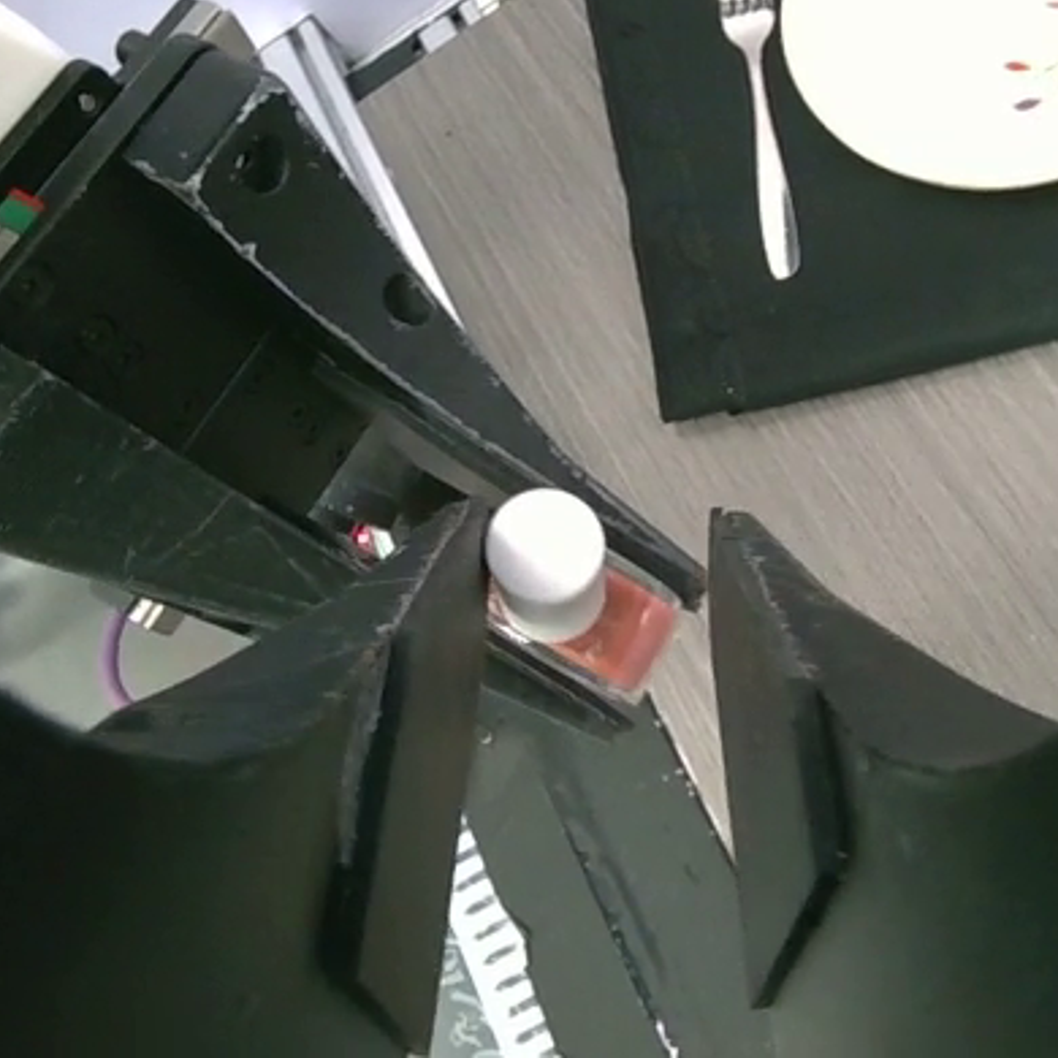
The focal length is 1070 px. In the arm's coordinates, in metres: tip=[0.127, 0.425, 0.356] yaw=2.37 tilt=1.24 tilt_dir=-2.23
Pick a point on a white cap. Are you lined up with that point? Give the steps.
White cap: at (543, 535)
Going straight down, the gripper lands at: (591, 533)
Error right in the picture ~ -0.003 m
Error up in the picture ~ -0.003 m
Picture right, in the arm's axes = (cos(yaw), sin(yaw)) = (cos(2.37), sin(2.37)) = (-0.717, 0.697)
Picture up, in the arm's axes = (-sin(yaw), cos(yaw)) = (-0.697, -0.717)
Move = error right * picture right + error up * picture up = -0.003 * (-0.717, 0.697) + (-0.003) * (-0.697, -0.717) = (0.004, 0.000) m
New position = tip + move = (0.127, 0.425) + (0.004, 0.000) = (0.131, 0.425) m
Length of the move = sqrt(0.004**2 + 0.000**2) = 0.004 m
Lined up (within 0.02 m)? 0.004 < 0.02, so yes
